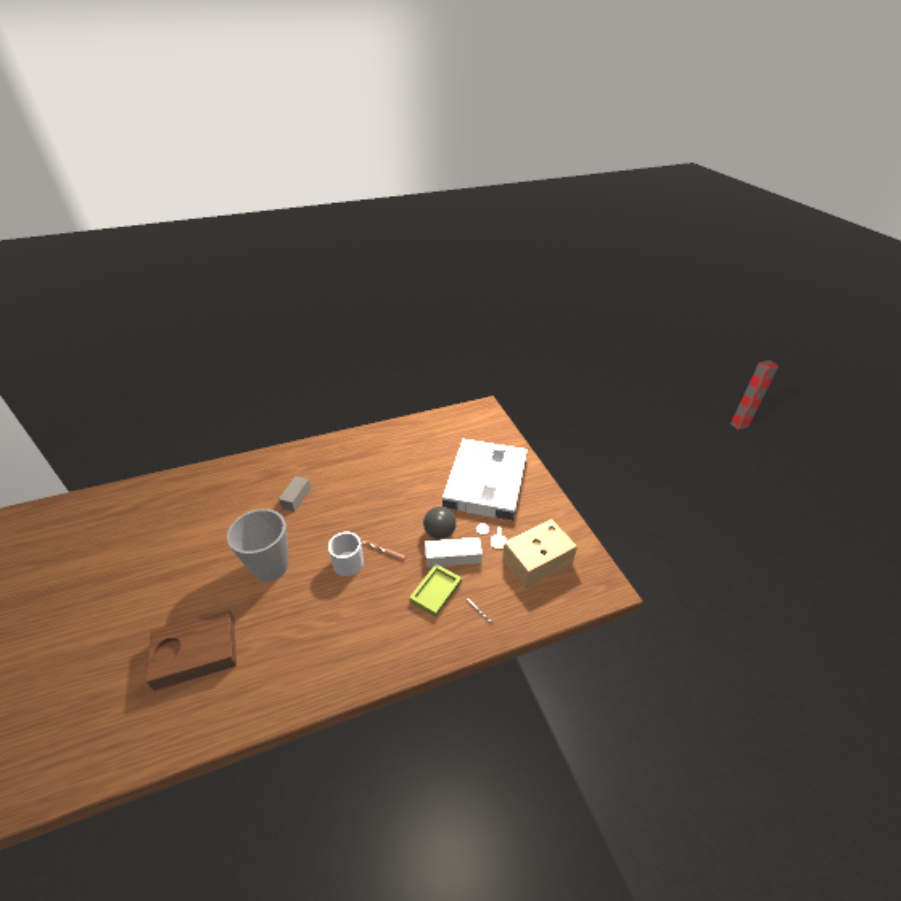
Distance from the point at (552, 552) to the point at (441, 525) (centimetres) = 18.5cm
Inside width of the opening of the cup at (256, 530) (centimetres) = 7.8cm
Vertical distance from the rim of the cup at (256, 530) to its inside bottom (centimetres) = 9.2cm
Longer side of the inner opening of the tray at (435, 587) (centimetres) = 6.2cm
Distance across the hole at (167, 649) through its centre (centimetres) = 3.6cm
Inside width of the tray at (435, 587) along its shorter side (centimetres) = 3.8cm
